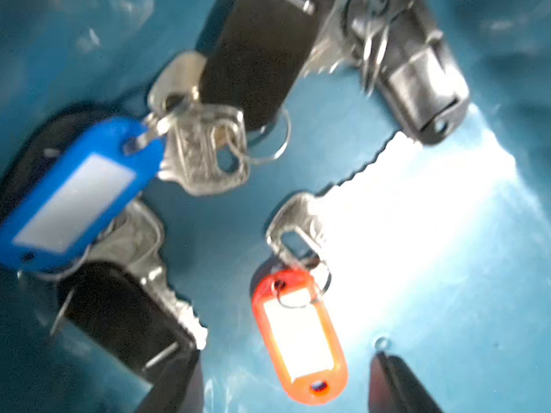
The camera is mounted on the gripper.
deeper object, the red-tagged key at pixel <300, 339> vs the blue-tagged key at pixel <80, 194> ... The red-tagged key.
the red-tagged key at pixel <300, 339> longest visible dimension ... 4.7 centimetres.
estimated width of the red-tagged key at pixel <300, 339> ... 2.2 centimetres.
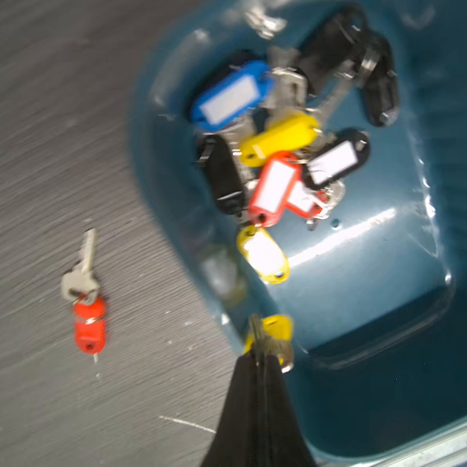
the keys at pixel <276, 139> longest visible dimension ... 4.7 centimetres.
